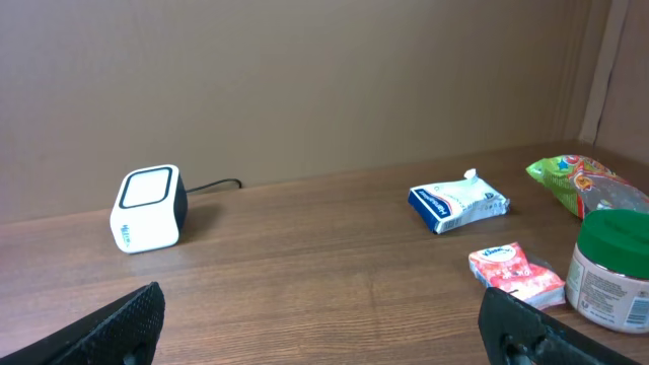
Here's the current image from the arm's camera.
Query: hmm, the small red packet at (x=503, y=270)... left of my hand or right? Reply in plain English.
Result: With the gripper as reference, the small red packet at (x=503, y=270) sits to the right.
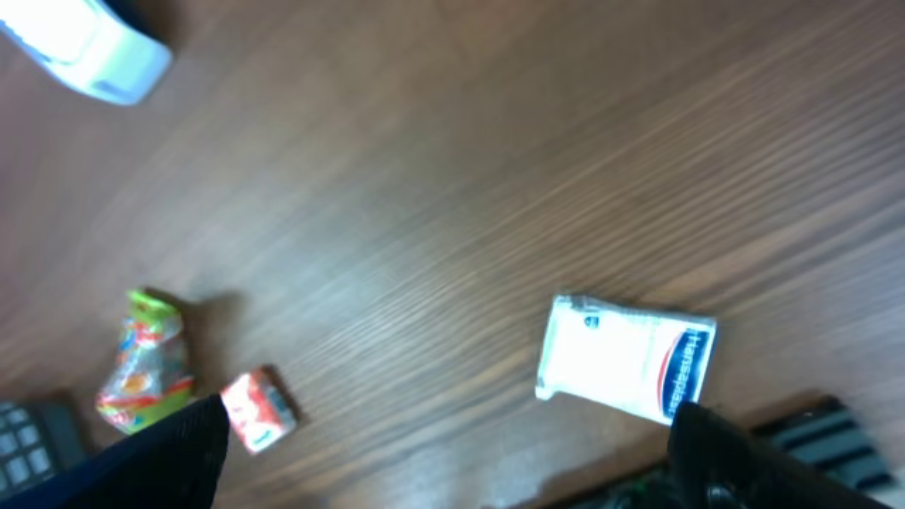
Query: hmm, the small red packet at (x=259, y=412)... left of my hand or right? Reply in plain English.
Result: With the gripper as reference, the small red packet at (x=259, y=412) sits to the left.
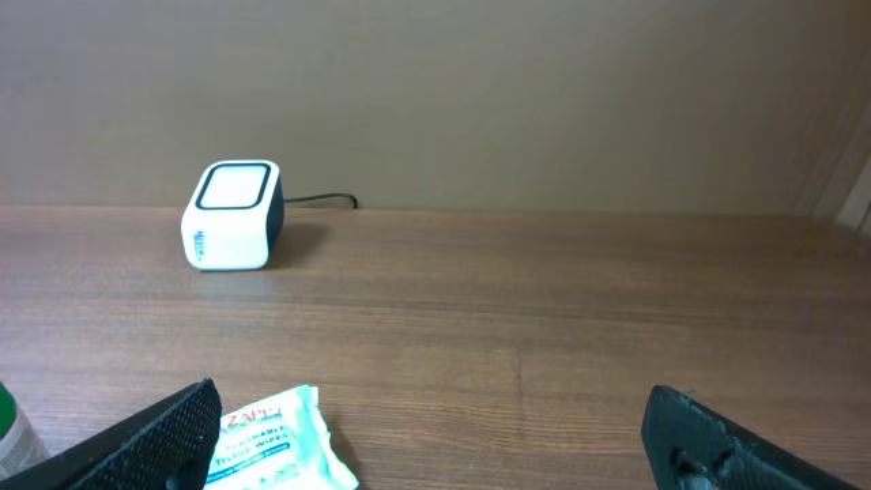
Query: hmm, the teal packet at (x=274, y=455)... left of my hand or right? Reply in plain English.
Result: With the gripper as reference, the teal packet at (x=274, y=455) sits to the left.
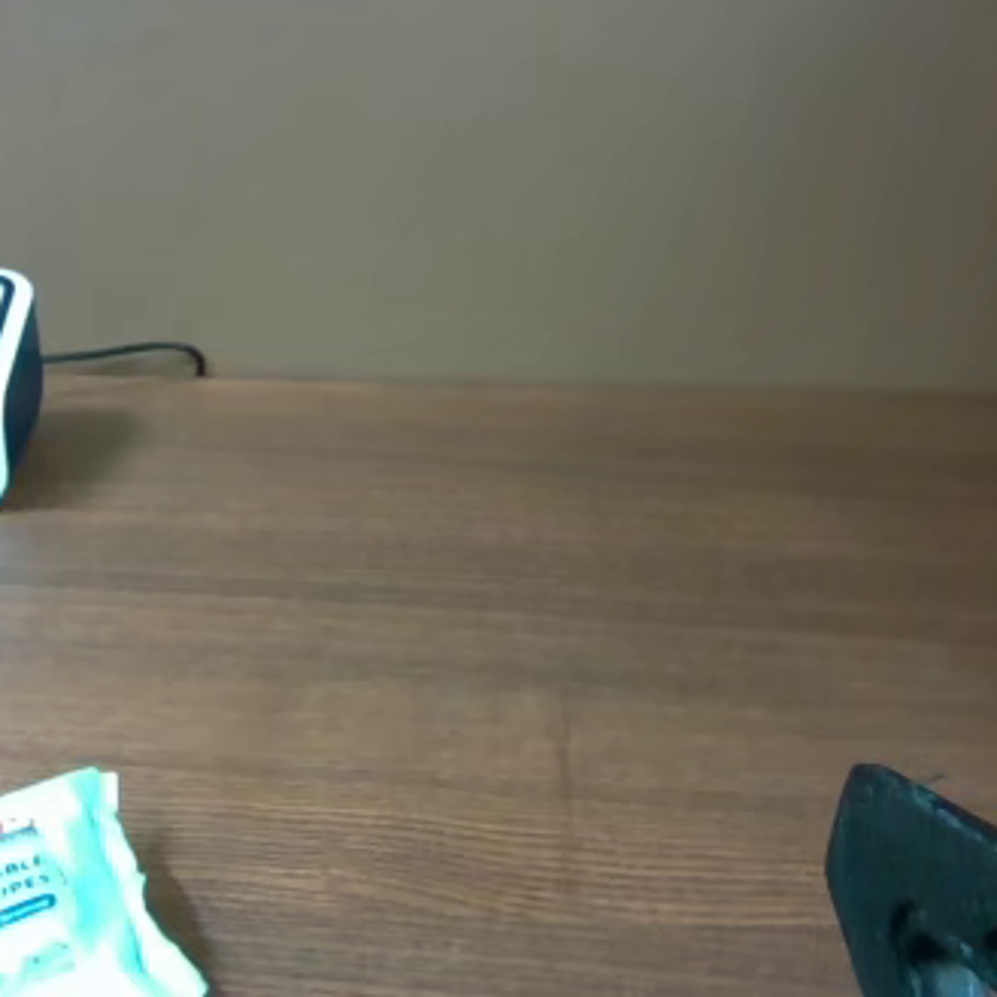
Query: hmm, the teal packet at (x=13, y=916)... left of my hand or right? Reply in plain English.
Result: With the gripper as reference, the teal packet at (x=13, y=916) sits to the left.
